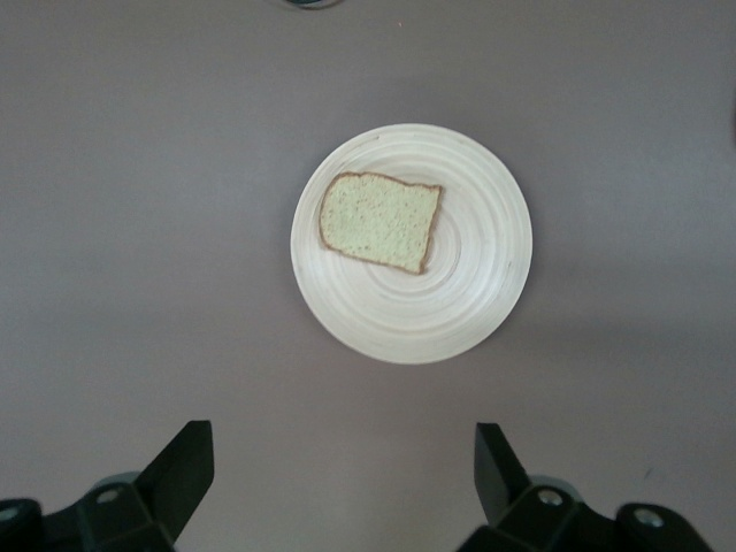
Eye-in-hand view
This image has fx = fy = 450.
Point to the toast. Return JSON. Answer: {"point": [381, 220]}
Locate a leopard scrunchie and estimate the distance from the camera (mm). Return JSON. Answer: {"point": null, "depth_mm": null}
